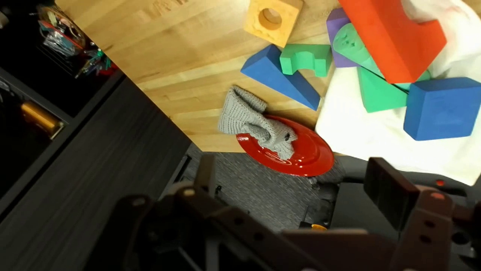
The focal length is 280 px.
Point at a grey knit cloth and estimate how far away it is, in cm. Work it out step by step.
Location: (240, 112)
Endpoints: (223, 106), (296, 139)
Apparent size = sqrt((296 - 223)^2 + (139 - 106)^2) = 80 px
Real size: about 19.4 cm
Distance = focal length * real size / apparent size = 280 * 19.4 / 80 = 67.9 cm
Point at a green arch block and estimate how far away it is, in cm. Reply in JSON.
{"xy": [317, 56], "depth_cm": 44.2}
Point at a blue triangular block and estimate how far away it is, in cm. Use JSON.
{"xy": [280, 81], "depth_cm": 51.0}
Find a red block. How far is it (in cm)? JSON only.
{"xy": [394, 49], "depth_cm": 31.0}
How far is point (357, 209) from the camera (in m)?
2.722
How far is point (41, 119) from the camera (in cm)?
97.6
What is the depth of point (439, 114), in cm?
36.9
